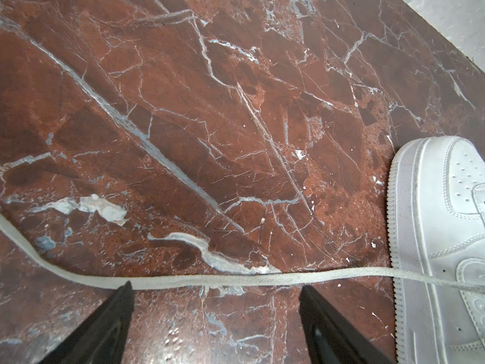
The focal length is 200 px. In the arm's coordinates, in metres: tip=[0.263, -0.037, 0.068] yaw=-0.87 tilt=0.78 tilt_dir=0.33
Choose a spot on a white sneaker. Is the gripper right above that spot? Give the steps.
White sneaker: pixel (447, 199)
Spot straight below the gripper: (185, 277)
Gap right in the picture ≈ 0.254 m
Gap up in the picture ≈ 0.059 m
Picture right, in the arm's axes = (cos(yaw), sin(yaw)) = (cos(-0.87), sin(-0.87)) = (0.645, -0.764)
Picture up, in the arm's axes = (-sin(yaw), cos(yaw)) = (0.764, 0.645)
Move = gap right · picture right + gap up · picture up = 0.254 · (0.645, -0.764) + 0.059 · (0.764, 0.645) = (0.209, -0.156) m
New position = tip + move = (0.263, -0.037) + (0.209, -0.156) = (0.472, -0.193) m
Length of the move = √(0.209² + (-0.156)²) = 0.261 m
Lined up (within 0.02 m)? 0.261 ≥ 0.02, so no
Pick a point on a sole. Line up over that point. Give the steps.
Sole: pixel (415, 296)
Spot straight below the gripper: (185, 277)
Gap right in the picture ≈ 0.224 m
Gap up in the picture ≈ -0.028 m
Picture right, in the arm's axes = (cos(yaw), sin(yaw)) = (cos(-0.87), sin(-0.87)) = (0.645, -0.764)
Picture up, in the arm's axes = (-sin(yaw), cos(yaw)) = (0.764, 0.645)
Move = gap right · picture right + gap up · picture up = 0.224 · (0.645, -0.764) + (-0.028) · (0.764, 0.645) = (0.123, -0.189) m
New position = tip + move = (0.263, -0.037) + (0.123, -0.189) = (0.386, -0.226) m
Length of the move = √(0.123² + (-0.189)²) = 0.225 m
Lined up before moving (within 0.02 m)? 0.225 ≥ 0.02, so no
